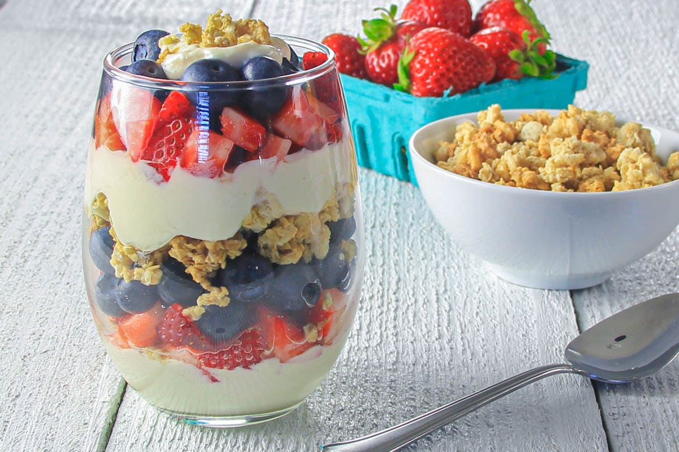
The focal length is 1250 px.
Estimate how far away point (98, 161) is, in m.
0.37
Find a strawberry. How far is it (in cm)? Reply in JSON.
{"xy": [442, 64], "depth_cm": 55.8}
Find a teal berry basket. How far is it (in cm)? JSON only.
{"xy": [411, 113], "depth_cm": 56.9}
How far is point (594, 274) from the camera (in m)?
0.48
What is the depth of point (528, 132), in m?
0.51
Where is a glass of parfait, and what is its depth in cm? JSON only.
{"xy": [222, 221], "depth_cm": 35.3}
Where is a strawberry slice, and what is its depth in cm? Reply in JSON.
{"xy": [170, 133], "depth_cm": 35.0}
